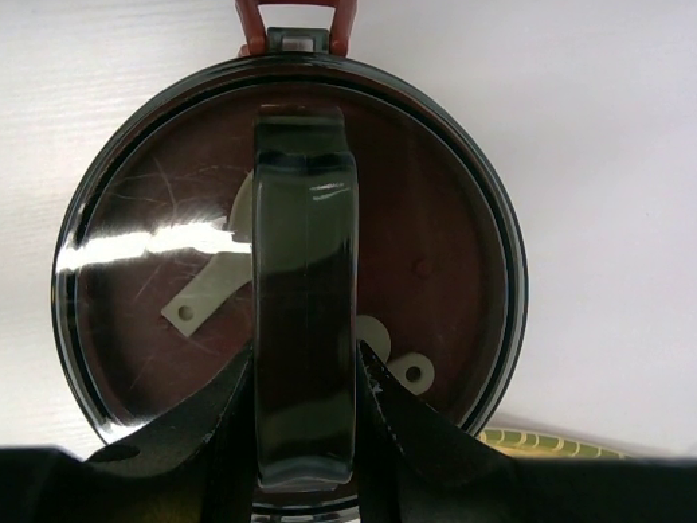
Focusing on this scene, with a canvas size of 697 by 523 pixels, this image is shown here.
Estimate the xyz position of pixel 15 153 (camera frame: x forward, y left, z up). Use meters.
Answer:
(0.299, 0.197, 0.064)

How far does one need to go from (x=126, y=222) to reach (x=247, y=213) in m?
0.035

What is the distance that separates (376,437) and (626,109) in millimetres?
349

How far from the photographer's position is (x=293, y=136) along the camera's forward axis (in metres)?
0.127

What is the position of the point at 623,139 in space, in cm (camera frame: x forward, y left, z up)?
(36.0, -18.2, 8.1)

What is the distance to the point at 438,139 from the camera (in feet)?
0.513

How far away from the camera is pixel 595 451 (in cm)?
37.3

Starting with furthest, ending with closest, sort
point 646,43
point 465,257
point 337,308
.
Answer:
point 646,43
point 465,257
point 337,308

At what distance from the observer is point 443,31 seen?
13.03 inches

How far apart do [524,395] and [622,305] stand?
0.093 m

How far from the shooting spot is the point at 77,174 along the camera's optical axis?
30.6 centimetres

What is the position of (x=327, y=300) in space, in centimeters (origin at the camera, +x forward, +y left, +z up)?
(11.8, 0.5, -0.9)

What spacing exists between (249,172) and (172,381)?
7.1cm

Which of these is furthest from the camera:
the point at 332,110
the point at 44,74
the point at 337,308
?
the point at 44,74

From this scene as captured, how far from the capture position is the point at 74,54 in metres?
0.298

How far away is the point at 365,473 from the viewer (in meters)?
0.100

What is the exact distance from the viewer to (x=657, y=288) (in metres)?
0.378

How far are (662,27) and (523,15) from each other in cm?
9.6

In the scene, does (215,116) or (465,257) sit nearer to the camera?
(215,116)

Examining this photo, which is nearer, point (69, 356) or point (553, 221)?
point (69, 356)

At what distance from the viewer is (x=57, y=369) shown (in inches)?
12.53

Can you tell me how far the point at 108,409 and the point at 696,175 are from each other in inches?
15.46

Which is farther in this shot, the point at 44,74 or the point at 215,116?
the point at 44,74
